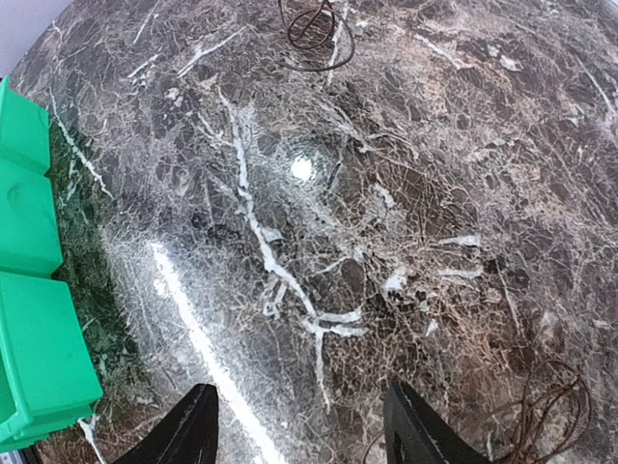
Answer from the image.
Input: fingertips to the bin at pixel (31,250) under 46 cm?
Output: Yes.
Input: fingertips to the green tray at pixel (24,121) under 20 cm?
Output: No.
